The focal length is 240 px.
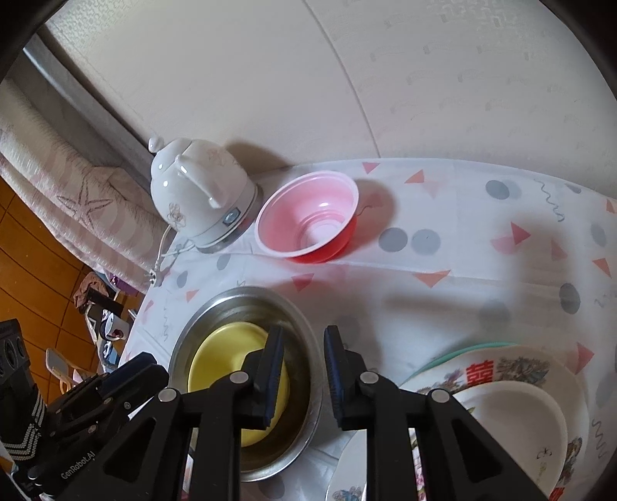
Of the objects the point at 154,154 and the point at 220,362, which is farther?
the point at 154,154

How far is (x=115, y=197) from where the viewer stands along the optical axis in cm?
41.0

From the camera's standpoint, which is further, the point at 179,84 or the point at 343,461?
the point at 179,84

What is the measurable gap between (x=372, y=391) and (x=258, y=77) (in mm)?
355

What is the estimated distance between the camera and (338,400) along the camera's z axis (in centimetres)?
7.2

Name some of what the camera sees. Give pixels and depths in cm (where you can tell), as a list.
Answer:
- red bowl [308,219]: 29.4 cm
- plates [517,401]
- yellow bowl [223,354]: 22.2 cm

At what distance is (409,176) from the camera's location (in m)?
0.260

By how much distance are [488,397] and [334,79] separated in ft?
1.135

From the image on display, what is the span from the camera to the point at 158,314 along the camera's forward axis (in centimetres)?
36.4

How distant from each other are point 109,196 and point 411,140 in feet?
1.976

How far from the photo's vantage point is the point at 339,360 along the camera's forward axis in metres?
0.090

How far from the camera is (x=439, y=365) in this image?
0.413 feet

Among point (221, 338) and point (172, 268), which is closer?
point (221, 338)

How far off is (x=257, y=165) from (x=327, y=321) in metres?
0.323

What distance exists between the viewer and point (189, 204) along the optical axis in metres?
0.292

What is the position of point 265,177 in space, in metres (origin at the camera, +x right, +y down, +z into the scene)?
(-0.068, -0.166, 0.404)

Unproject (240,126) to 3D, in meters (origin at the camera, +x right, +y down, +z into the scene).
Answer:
(-0.103, -0.233, 0.329)

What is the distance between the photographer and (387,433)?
0.052 m
